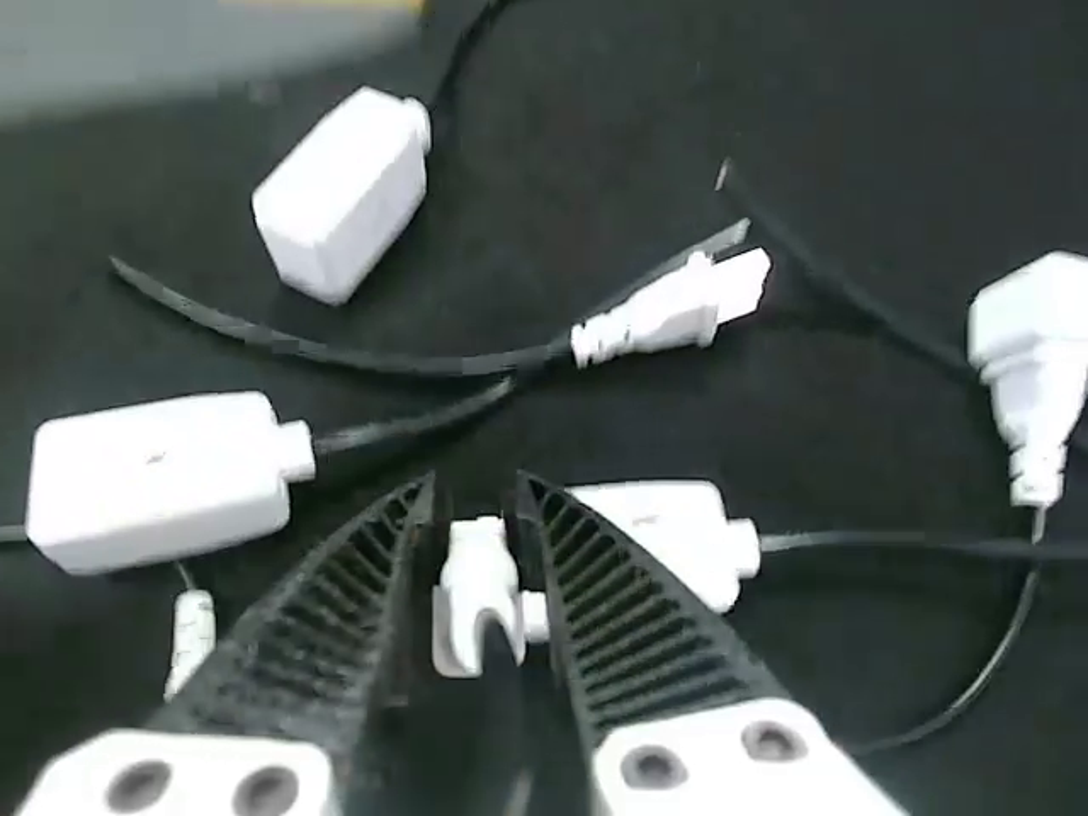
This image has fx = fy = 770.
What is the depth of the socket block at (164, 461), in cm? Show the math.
Real size ≈ 3.4 cm
Opposite edges: (154, 401), (181, 557)
Size in the image = √((181 - 154)² + (557 - 401)²) = 158 px
Distance = focal length · real size / size in the image = 770 · 3.4 / 158 = 16.6 cm
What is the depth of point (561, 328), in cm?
20.7
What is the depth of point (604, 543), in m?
0.111
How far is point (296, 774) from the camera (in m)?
0.072
